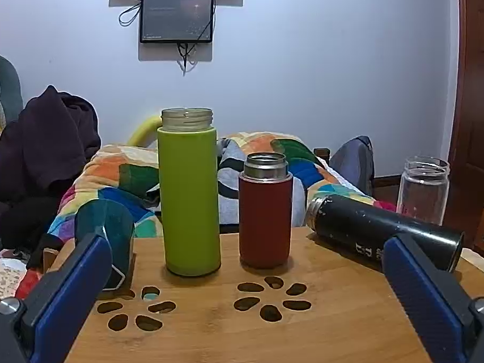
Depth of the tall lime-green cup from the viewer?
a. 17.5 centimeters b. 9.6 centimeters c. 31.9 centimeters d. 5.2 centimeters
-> c.
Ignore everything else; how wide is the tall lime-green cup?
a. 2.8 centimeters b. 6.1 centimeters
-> b.
